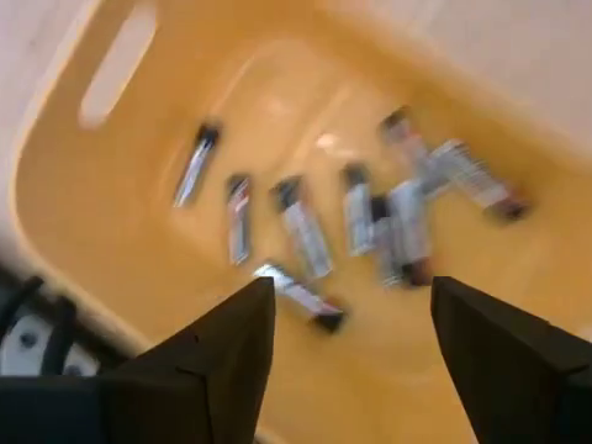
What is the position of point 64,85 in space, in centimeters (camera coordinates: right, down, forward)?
(-7.6, -4.5, 13.5)

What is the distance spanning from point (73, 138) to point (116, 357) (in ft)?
0.414

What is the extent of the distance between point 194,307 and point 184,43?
0.113 m

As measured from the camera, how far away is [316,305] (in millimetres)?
198

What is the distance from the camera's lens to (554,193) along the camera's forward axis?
7.03 inches

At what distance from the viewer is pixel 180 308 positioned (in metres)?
0.170

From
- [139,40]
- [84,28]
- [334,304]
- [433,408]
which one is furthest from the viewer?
[334,304]

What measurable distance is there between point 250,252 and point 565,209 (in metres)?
0.153

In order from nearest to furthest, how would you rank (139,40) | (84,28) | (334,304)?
(84,28)
(139,40)
(334,304)

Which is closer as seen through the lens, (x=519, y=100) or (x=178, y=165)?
(x=519, y=100)

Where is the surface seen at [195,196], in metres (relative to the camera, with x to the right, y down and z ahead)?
(-0.052, -0.013, 0.210)

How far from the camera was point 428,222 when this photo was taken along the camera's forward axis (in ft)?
0.626

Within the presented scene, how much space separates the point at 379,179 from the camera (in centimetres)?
19.4

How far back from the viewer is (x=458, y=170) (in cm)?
18.5

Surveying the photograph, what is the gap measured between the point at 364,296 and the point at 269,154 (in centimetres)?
8.6

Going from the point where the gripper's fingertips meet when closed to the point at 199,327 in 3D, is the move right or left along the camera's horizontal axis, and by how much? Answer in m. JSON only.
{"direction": "left", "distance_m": 0.033}

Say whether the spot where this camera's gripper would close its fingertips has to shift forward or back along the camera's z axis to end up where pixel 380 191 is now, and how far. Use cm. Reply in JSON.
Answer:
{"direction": "forward", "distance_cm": 8.5}

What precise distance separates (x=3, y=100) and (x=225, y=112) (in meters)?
0.130

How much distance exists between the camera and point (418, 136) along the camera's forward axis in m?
0.188

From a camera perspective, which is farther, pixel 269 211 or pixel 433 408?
pixel 269 211

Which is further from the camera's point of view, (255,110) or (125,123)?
(255,110)

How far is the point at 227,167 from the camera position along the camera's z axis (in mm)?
208

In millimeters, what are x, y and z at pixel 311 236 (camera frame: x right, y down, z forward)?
(8, 7, 199)

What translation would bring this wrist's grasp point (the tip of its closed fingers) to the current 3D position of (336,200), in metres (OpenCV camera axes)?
(0.004, -0.031, 0.090)

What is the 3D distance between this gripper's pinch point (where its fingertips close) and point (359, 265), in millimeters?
91

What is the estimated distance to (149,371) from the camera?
0.191 feet

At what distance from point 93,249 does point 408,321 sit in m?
0.145
